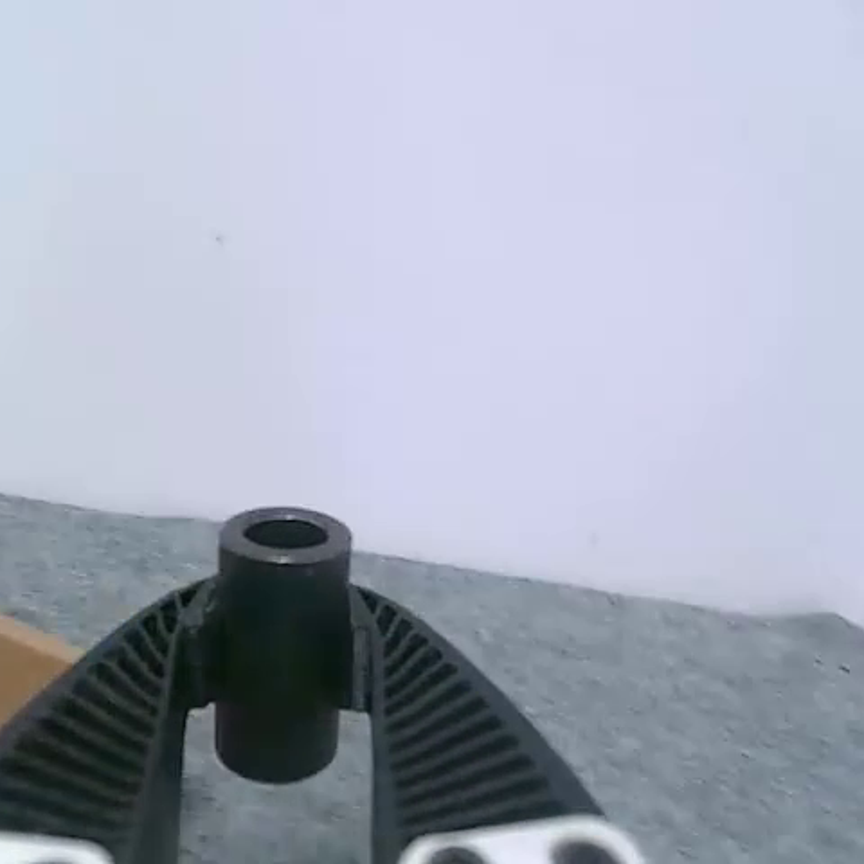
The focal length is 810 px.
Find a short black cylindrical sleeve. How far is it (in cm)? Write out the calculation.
Pixel: (283, 692)
Endpoints: (218, 645), (350, 645)
Apparent size = 350 - 218 = 132 px
Physical size: about 1.9 cm
Distance from the camera = focal length * physical size / apparent size = 810 * 1.9 / 132 = 11.7 cm
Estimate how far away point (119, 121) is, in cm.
34.1
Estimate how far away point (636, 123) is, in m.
0.36
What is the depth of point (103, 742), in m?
0.09
